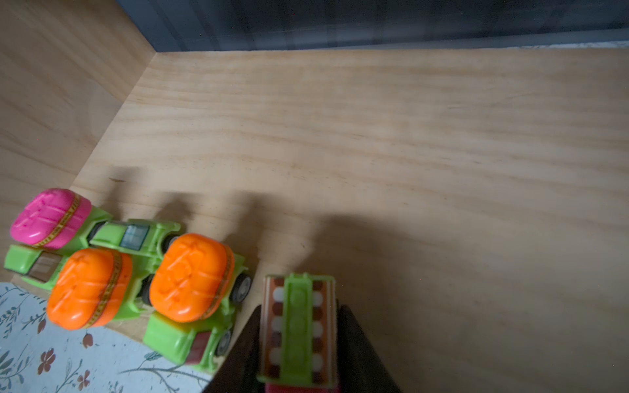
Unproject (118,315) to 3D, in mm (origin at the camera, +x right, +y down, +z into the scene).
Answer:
(-86, 54, 102)

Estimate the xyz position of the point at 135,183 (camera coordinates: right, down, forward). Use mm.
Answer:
(-115, -5, 152)

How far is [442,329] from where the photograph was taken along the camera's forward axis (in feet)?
0.297

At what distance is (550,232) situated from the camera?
9.6 centimetres

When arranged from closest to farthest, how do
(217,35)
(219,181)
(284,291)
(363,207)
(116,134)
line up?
(284,291)
(363,207)
(219,181)
(116,134)
(217,35)

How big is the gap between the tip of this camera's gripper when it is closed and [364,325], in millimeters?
28

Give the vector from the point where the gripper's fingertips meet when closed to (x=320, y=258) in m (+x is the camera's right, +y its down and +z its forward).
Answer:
(0.010, -0.019, 0.016)

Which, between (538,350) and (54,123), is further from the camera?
(54,123)

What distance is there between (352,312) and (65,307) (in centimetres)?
11.8

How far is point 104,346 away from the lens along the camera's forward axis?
18.3 centimetres

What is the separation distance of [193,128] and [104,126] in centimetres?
8.3

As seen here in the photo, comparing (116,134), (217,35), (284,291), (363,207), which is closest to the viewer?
(284,291)

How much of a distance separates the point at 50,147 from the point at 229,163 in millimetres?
126

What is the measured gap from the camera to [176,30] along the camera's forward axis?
0.313 metres

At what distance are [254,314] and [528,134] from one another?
6.08 inches

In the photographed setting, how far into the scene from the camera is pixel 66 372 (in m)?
0.181

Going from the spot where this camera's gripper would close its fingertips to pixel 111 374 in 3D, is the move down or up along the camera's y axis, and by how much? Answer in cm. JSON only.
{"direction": "down", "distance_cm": 8.6}

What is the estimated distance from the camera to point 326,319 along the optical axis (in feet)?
0.231

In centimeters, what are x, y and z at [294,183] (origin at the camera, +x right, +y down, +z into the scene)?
(-0.5, -0.4, 12.9)

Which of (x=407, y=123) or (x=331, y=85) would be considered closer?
(x=407, y=123)

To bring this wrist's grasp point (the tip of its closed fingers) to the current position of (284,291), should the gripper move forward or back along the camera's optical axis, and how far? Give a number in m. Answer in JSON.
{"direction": "back", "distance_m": 0.020}

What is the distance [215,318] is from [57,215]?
100mm

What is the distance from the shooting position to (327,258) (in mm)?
110

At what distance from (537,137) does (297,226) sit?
0.428 ft

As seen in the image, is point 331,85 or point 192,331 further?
point 331,85

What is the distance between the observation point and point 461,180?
0.365 ft

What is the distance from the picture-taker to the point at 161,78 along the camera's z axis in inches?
7.62
